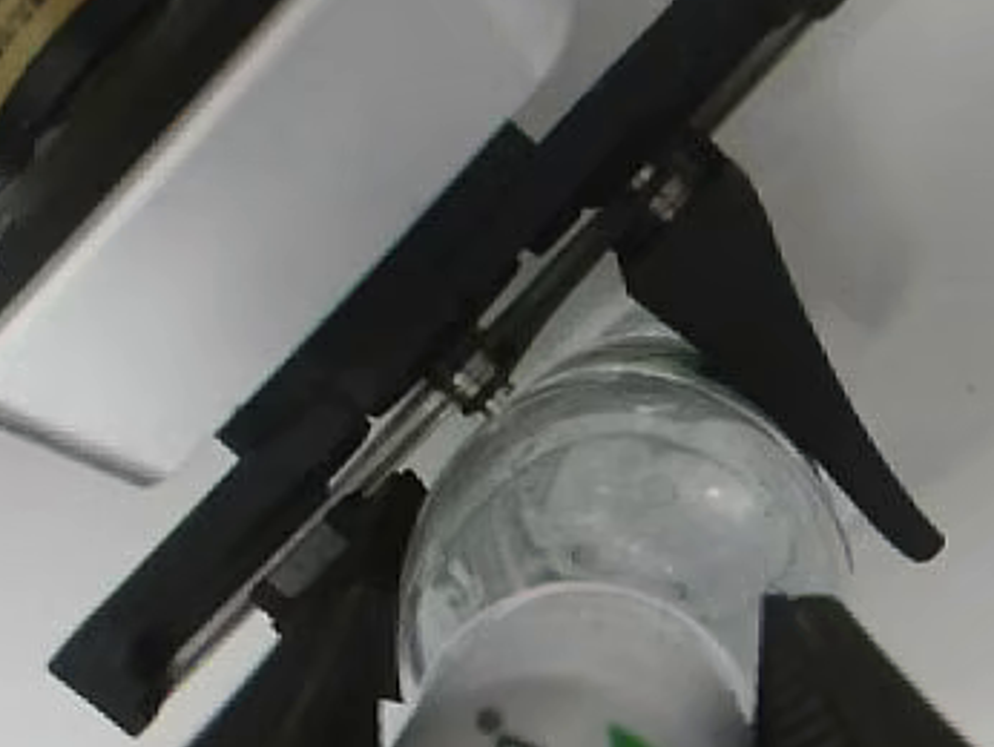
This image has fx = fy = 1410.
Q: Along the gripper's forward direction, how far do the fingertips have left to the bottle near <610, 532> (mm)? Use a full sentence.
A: Depth-wise, along the approach, the bottle near <610, 532> lies in front of the fingers by 39 mm.
